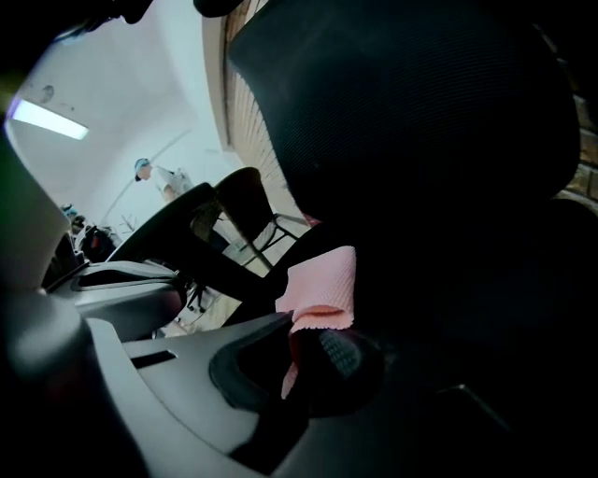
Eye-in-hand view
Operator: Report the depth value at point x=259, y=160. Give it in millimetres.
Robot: 1339 millimetres
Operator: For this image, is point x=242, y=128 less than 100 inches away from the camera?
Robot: Yes
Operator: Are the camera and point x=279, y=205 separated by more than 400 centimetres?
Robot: No
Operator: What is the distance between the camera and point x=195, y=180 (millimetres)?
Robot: 1833 millimetres
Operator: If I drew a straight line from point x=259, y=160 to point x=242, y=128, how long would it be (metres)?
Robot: 0.357 metres
